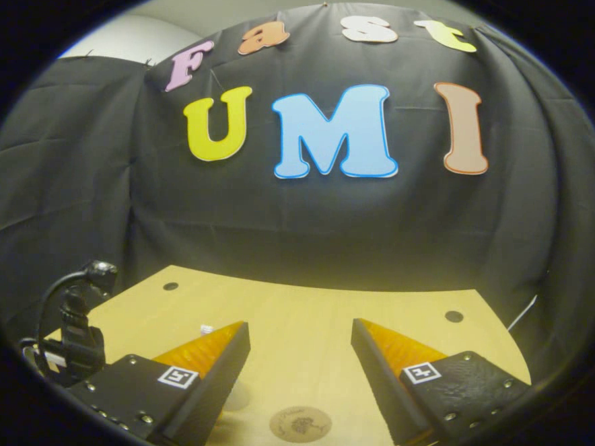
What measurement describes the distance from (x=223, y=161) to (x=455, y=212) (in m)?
0.77

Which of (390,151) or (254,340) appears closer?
(254,340)

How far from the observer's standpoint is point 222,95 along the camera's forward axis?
26.29 inches

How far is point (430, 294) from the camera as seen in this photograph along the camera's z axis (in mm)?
503

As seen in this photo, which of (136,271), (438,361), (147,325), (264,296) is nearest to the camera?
(438,361)

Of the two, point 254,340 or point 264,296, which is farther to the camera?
point 264,296

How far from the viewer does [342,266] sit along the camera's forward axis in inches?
24.36

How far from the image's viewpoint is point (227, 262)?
0.78 meters

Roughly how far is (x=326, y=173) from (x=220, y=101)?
544mm

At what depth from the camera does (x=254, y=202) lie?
707 mm

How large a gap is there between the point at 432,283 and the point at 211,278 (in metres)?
0.72

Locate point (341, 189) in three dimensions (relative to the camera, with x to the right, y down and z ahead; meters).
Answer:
(0.121, -0.106, 0.581)

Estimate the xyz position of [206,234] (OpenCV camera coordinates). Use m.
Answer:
(-0.351, 0.048, 0.784)

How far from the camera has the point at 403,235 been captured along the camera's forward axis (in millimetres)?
534

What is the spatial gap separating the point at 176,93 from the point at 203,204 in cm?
64.8

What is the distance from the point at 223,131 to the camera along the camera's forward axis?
27.68 inches

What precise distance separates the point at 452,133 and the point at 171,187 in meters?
1.02

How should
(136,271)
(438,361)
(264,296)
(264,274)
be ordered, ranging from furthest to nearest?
(136,271) → (264,274) → (264,296) → (438,361)

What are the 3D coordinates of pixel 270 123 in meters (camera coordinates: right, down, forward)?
(-0.090, -0.374, 0.641)

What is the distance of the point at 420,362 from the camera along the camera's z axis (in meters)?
0.07

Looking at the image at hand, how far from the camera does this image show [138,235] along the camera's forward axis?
90.4 cm

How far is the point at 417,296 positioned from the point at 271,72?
95.4 centimetres
